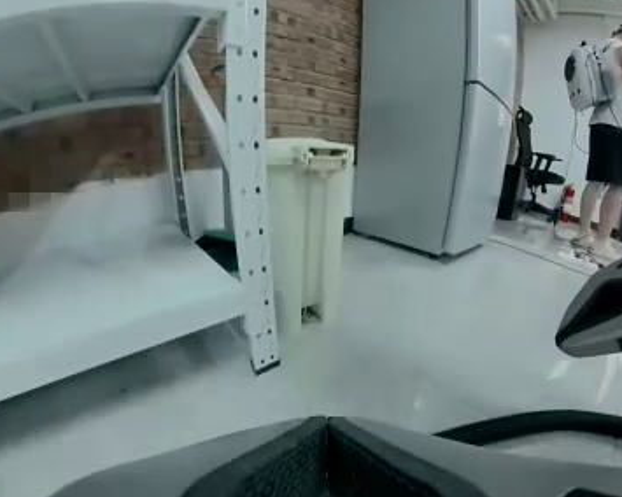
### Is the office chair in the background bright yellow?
No, the office chair in the background is black.

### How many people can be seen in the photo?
There is one person in the photo.

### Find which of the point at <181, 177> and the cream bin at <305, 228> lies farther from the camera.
the point at <181, 177>

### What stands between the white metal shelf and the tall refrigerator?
A pale cream pedal bin stands between the shelf and the refrigerator.

